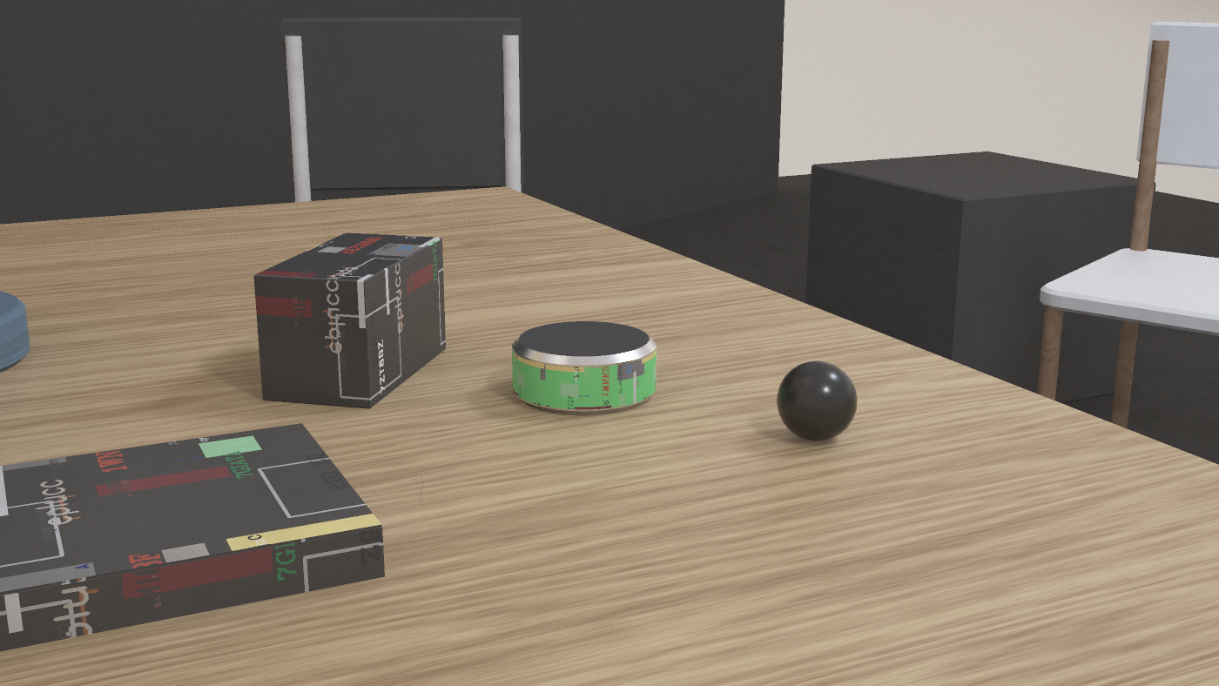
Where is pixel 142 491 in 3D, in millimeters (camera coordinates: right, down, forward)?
(-206, 65, 594)

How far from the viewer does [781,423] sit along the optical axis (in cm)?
75.3

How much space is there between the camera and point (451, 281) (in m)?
1.085

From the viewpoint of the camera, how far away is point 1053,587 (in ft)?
1.827

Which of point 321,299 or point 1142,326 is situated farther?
point 1142,326

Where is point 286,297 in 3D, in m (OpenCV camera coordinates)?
(-0.184, -0.026, 0.769)

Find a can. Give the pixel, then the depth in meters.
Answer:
[583,367], 0.754 meters

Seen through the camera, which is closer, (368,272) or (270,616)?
(270,616)

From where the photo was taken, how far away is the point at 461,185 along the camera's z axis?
246.2cm

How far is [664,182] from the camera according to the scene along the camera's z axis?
5.114 metres

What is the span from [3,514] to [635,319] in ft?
1.628

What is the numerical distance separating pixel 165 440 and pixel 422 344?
0.597 feet

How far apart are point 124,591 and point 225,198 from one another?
3223mm

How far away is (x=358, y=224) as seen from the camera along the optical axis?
1.320 m

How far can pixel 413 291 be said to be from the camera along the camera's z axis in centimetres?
83.0

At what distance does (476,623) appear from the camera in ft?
1.724

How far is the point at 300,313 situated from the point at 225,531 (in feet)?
0.778

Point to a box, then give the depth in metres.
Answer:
[350, 319], 0.763 metres

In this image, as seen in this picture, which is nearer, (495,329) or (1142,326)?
(495,329)
